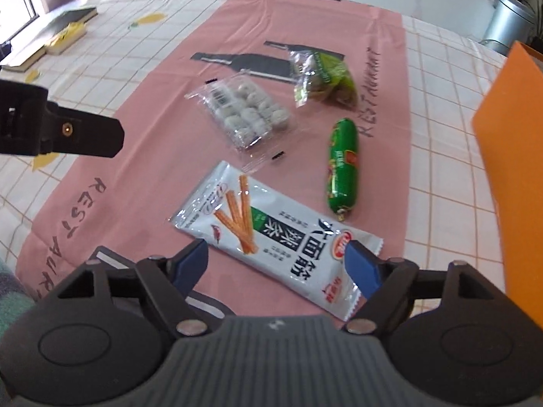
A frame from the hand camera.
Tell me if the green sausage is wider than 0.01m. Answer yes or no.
yes
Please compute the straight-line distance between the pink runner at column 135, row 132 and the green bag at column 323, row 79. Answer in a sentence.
My estimate is 0.181m.
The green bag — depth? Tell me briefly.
0.246m.
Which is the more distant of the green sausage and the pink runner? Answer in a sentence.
The pink runner is more distant.
